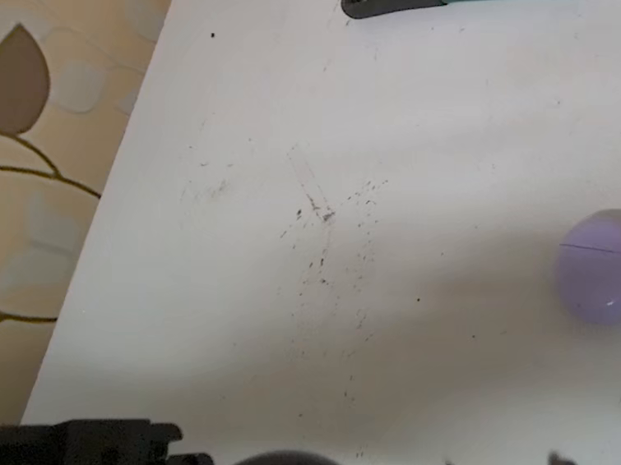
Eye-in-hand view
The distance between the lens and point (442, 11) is 0.40 m.
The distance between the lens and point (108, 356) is 0.57 m.
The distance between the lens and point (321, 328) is 0.39 m.
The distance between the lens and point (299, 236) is 0.44 m.
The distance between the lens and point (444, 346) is 0.32 m.
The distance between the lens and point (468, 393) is 0.30 m.
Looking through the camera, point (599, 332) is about 0.25 m away.
